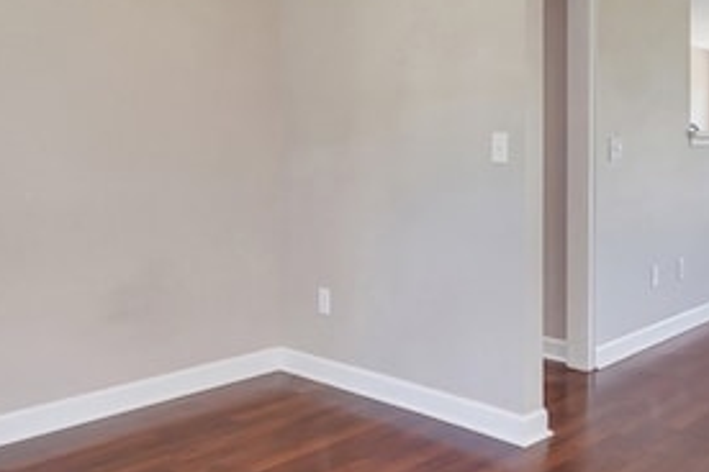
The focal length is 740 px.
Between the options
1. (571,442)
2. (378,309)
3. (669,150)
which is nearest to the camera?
(571,442)

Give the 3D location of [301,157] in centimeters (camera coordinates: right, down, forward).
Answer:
(-24, -41, 384)

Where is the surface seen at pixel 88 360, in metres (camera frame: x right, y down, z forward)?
(-1.08, 0.50, 3.46)

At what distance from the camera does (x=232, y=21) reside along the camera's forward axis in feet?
12.2

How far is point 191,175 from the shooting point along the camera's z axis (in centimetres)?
366

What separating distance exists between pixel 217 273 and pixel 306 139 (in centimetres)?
77

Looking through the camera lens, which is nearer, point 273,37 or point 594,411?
point 594,411

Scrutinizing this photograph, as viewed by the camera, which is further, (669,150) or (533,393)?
(669,150)

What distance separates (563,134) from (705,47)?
7136mm

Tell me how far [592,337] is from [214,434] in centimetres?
189

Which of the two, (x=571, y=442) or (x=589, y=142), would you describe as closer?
(x=571, y=442)

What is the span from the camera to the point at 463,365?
125 inches

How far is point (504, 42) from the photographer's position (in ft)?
9.26

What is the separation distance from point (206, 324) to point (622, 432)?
1.98 meters

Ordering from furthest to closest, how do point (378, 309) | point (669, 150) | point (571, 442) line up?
point (669, 150), point (378, 309), point (571, 442)

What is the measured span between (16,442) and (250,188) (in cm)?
142

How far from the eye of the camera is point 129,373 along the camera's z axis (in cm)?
358

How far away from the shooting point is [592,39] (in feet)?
12.0

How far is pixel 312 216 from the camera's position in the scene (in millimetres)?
3832

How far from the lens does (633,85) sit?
13.0 ft

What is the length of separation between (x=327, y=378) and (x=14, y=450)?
1.30 metres

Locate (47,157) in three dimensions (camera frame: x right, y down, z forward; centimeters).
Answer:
(-121, -34, 325)

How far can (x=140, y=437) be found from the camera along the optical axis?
3.28 m
